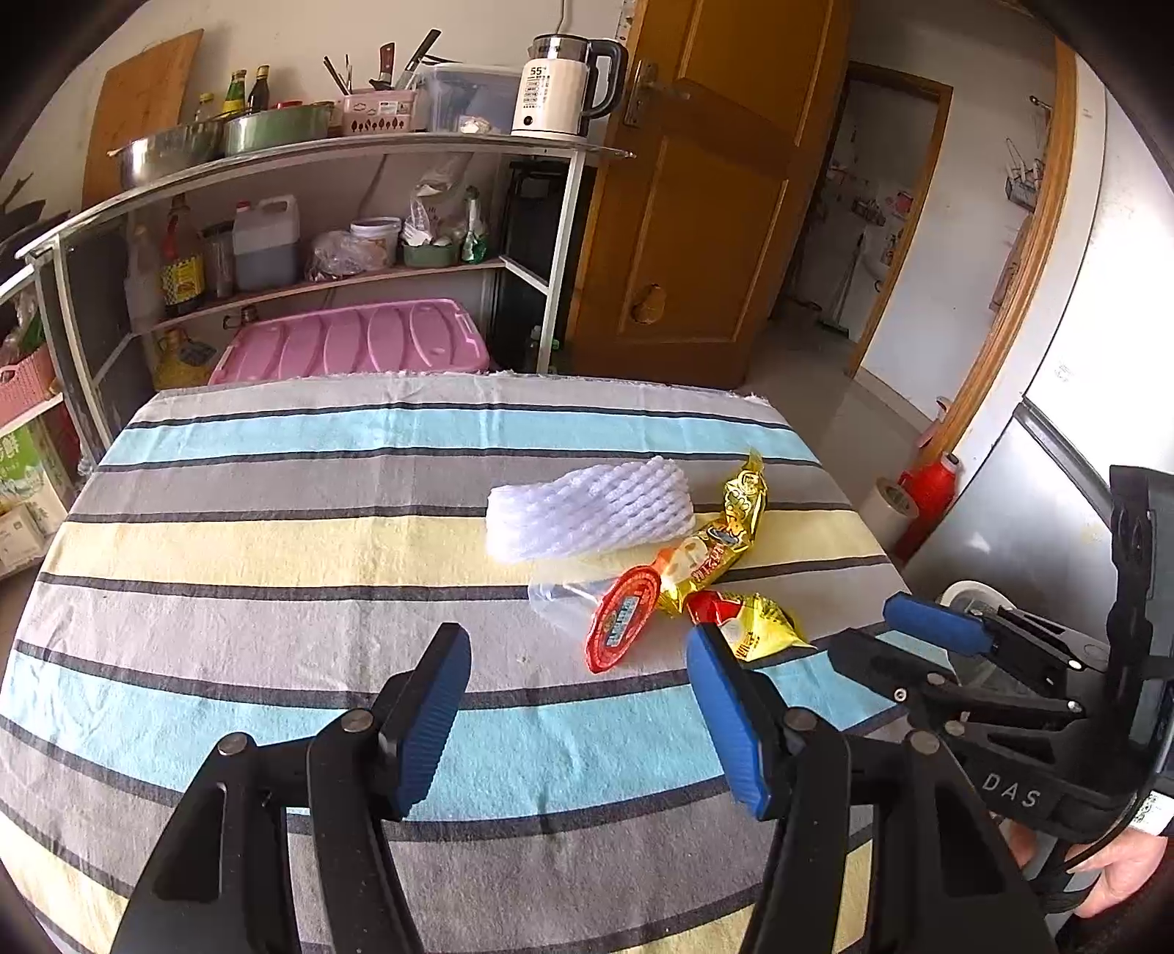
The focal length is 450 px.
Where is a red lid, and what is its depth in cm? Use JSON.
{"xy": [625, 607], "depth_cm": 16.8}
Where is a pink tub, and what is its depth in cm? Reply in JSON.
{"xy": [397, 336], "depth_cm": 76.3}
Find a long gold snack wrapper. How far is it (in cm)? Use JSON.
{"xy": [687, 568], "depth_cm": 20.4}
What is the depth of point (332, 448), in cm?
24.7
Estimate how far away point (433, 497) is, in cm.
23.3
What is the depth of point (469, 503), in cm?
23.5
